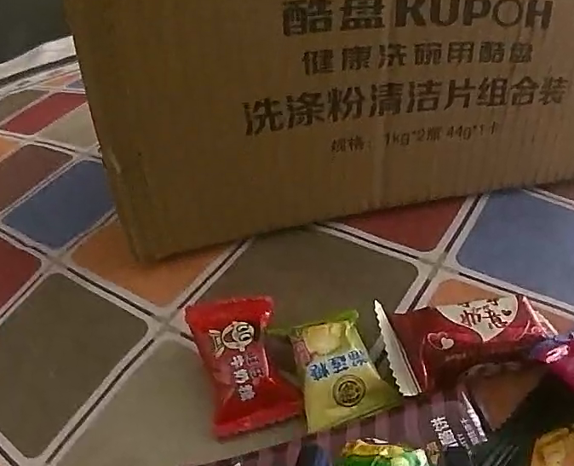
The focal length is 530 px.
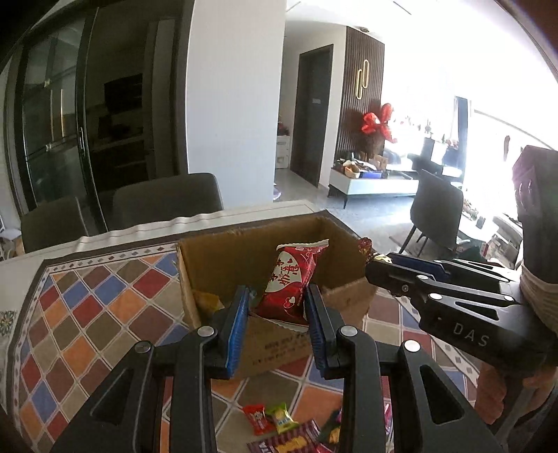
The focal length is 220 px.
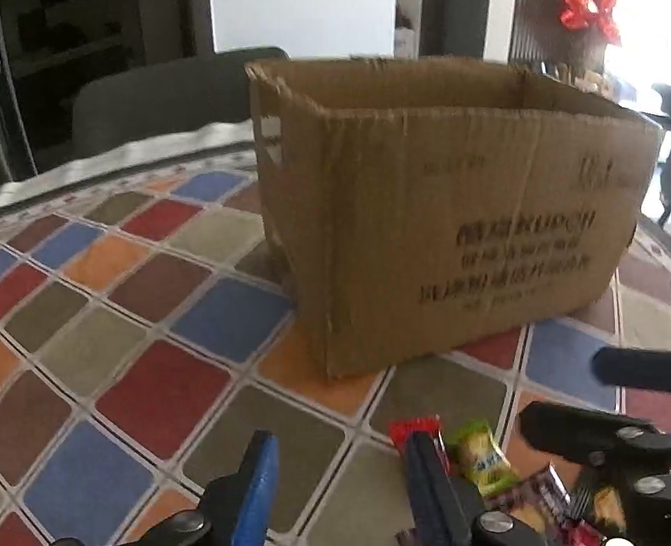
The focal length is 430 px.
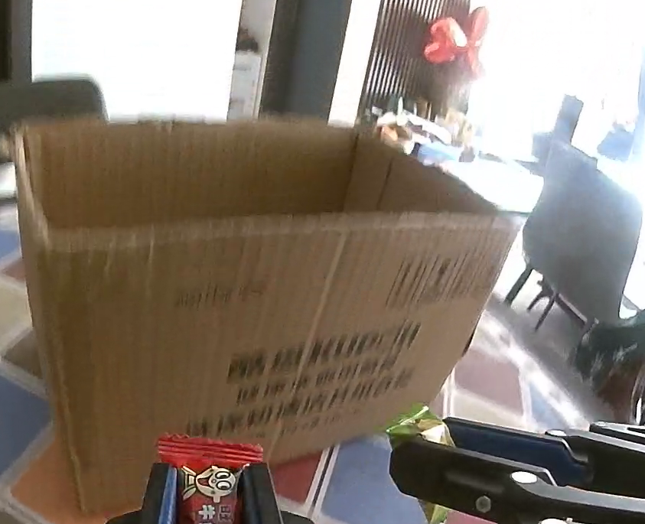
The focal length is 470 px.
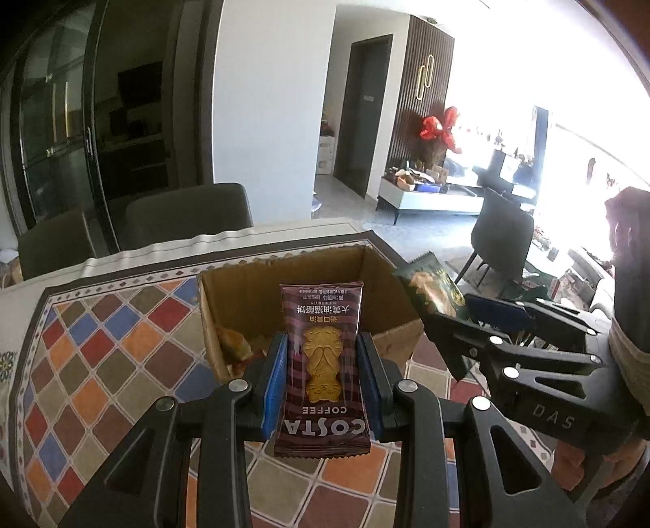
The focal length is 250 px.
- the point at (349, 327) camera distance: 0.12 m
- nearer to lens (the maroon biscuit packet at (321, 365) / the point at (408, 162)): the maroon biscuit packet at (321, 365)
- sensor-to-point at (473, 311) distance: 0.15 m
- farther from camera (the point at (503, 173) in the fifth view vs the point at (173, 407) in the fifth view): the point at (503, 173) in the fifth view
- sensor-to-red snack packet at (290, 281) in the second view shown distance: 0.12 m
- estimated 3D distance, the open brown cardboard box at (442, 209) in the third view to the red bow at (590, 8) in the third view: 2.79 m
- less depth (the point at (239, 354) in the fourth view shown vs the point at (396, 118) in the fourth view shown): the point at (239, 354) in the fourth view shown
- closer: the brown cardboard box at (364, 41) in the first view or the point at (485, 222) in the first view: the brown cardboard box at (364, 41) in the first view
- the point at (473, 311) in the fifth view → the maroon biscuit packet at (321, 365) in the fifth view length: 0.12 m
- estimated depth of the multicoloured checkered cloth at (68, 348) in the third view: 0.26 m
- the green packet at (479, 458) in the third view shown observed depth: 0.18 m
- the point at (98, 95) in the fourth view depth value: 0.59 m
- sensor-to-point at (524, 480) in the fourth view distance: 0.11 m
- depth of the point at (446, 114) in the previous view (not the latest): 2.74 m
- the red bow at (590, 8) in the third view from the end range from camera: 1.88 m
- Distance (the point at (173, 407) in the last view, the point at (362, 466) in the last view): 0.28 m
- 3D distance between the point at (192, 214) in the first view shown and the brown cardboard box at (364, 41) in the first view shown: 0.09 m
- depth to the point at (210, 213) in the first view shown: 0.20 m
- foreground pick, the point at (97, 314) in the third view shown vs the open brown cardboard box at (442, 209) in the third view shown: the open brown cardboard box at (442, 209) in the third view shown
